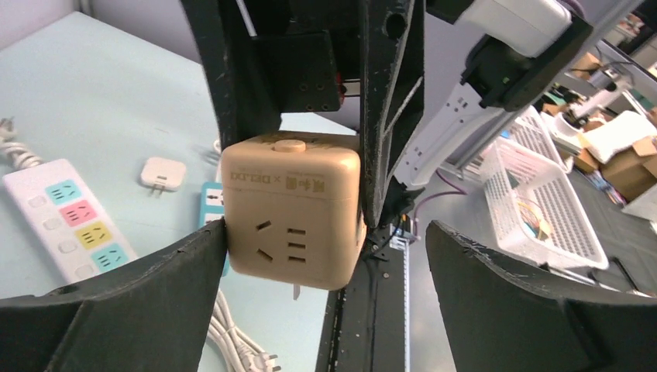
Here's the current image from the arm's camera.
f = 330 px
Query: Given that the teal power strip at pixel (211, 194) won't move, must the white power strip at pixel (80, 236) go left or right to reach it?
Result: right
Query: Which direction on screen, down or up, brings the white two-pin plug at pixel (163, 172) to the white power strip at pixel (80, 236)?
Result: down
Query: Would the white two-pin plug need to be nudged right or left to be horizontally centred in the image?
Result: right
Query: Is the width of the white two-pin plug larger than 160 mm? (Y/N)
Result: N
